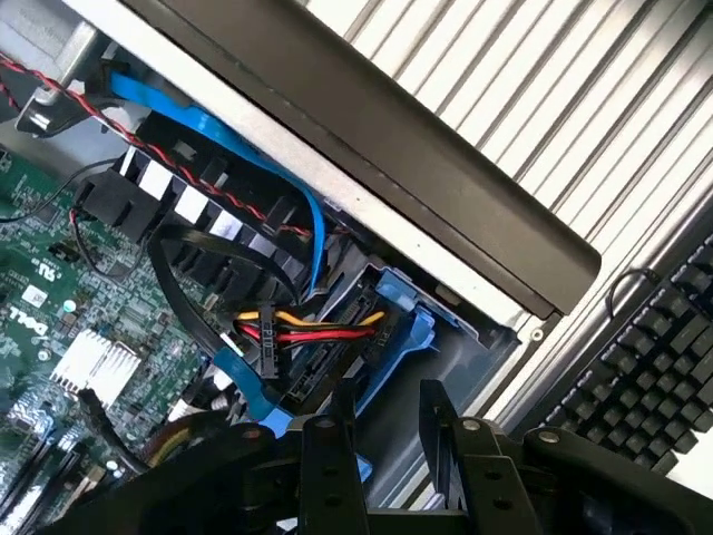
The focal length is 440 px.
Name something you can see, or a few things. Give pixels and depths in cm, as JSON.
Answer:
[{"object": "black keyboard", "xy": [656, 356], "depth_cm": 33.8}]

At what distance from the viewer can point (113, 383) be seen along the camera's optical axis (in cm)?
30.2

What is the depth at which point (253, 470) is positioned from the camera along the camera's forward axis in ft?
0.309

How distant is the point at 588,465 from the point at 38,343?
342 millimetres

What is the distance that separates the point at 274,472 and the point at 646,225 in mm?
371

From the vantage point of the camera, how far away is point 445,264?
0.164 meters

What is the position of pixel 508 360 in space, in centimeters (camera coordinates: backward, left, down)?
(-17.5, -6.1, 3.5)

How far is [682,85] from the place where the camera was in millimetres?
338

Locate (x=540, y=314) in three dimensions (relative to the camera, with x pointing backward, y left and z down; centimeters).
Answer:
(-17.2, -7.3, 1.7)

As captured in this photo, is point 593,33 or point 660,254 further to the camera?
point 660,254

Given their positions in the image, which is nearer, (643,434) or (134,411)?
(134,411)

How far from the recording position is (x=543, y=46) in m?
0.323

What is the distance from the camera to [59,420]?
0.312 metres

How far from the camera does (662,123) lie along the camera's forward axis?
13.46 inches

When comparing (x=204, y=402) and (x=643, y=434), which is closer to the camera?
(x=204, y=402)

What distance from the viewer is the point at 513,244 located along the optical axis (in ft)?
0.540

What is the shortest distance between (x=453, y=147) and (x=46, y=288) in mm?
287

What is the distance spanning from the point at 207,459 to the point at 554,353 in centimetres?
34.1
